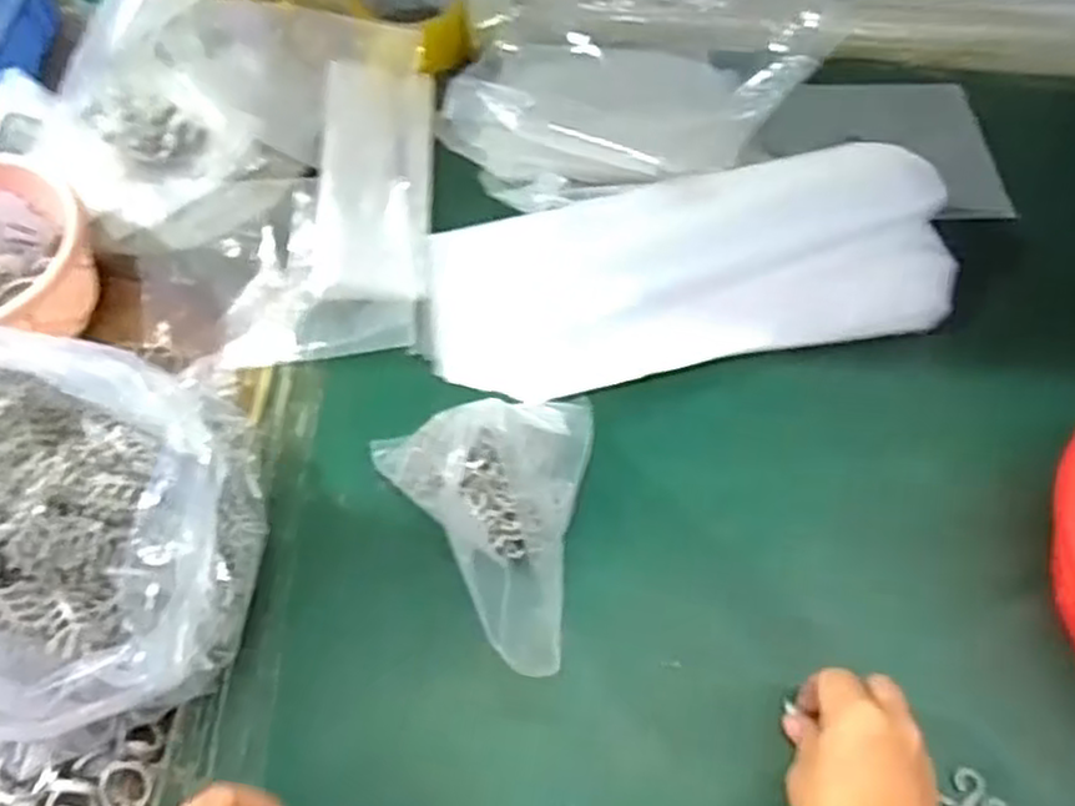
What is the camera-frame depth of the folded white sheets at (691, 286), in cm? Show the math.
Opposite edges: (425, 323), (933, 230)
True size parallel to the image plane ≈ 35.1 cm
Size in pixels = √((933 − 425)² + (323 − 230)²) = 516 px
Focal length ≈ 880 px
Depth = focal length × true size / size in pixels = 880 × 35.1 / 516 = 59.9 cm
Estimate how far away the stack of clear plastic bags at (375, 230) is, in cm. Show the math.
Opposite edges: (384, 69), (352, 354)
True size parallel to the image plane ≈ 21.4 cm
Size in pixels = √((384 − 352)² + (354 − 69)²) = 287 px
Depth = focal length × true size / size in pixels = 880 × 21.4 / 287 = 65.6 cm
